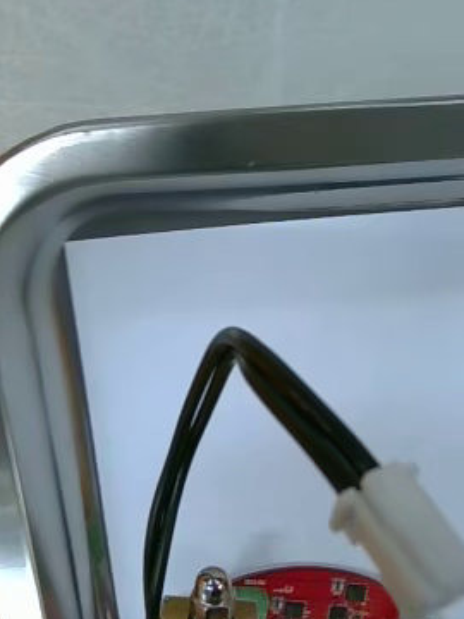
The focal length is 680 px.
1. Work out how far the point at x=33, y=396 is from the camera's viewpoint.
roughly 15.7 cm
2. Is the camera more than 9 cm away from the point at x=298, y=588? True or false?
true
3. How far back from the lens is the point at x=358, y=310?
roughly 17.7 cm
